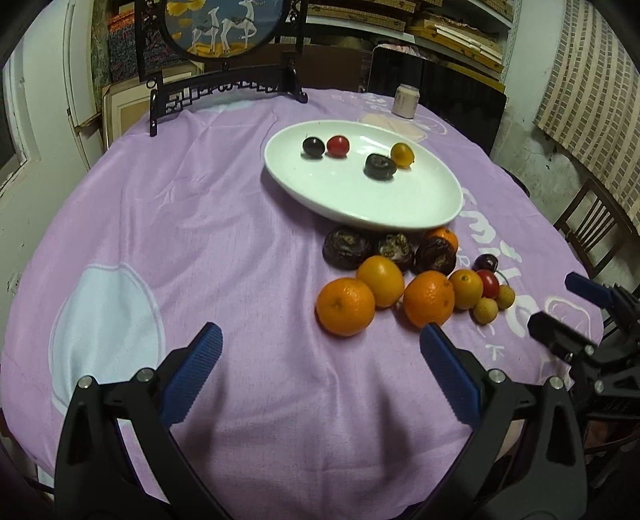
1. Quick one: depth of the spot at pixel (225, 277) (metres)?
0.189m
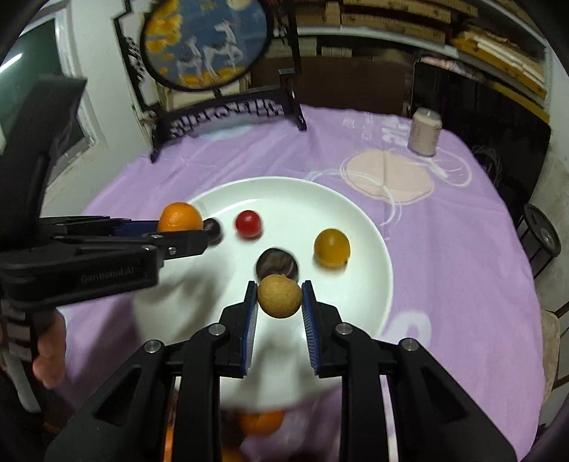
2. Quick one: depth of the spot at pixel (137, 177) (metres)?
0.416m
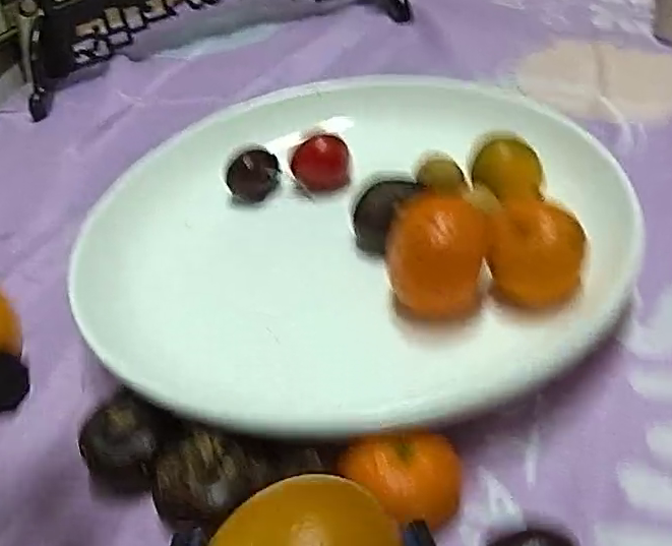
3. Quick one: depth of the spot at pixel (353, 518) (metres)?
0.100m
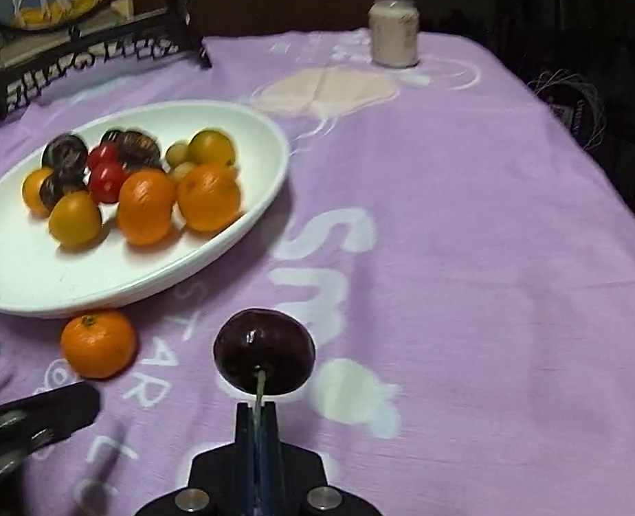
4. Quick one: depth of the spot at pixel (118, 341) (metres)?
0.183m
